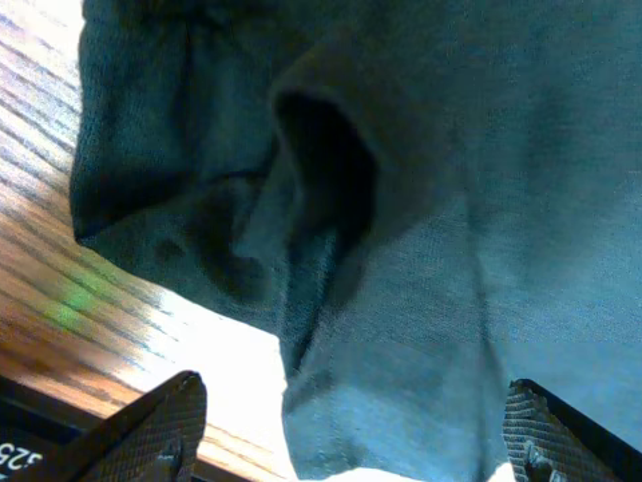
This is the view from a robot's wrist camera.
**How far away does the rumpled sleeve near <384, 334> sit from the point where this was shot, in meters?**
0.129 meters.

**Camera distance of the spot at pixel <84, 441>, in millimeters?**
66 millimeters.

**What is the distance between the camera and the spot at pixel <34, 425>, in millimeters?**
144 millimeters.

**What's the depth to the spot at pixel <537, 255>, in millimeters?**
118 millimeters.

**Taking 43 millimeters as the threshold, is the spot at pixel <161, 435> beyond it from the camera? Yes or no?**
Yes.

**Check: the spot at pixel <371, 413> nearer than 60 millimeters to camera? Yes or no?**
No.

